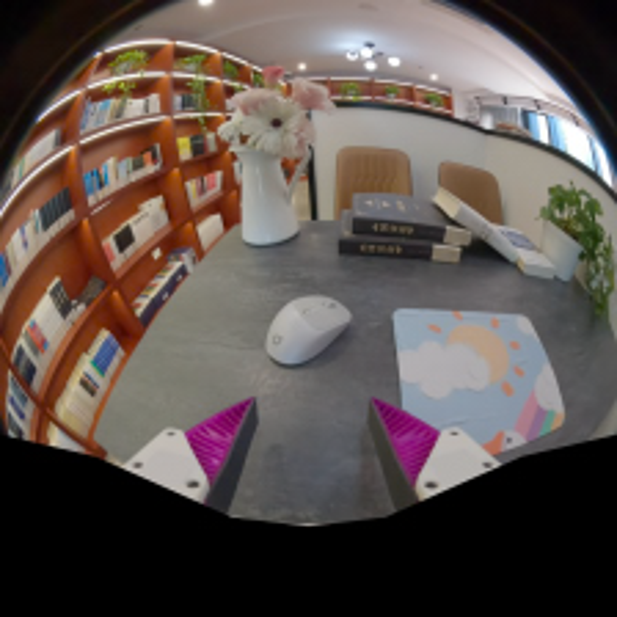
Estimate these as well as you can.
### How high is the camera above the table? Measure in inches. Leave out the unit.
8.5

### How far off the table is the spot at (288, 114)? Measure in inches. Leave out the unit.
10.2

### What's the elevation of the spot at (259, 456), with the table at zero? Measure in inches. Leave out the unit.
0.0

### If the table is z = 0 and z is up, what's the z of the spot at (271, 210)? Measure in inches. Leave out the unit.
2.7

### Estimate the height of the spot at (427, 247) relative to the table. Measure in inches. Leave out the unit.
1.1

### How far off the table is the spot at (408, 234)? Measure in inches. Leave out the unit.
1.5

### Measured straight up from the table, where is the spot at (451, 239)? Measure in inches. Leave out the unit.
1.6

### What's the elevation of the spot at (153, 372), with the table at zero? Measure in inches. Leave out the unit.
0.0

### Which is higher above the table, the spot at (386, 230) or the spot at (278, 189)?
spot at (278, 189)

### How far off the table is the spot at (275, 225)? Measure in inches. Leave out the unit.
1.6

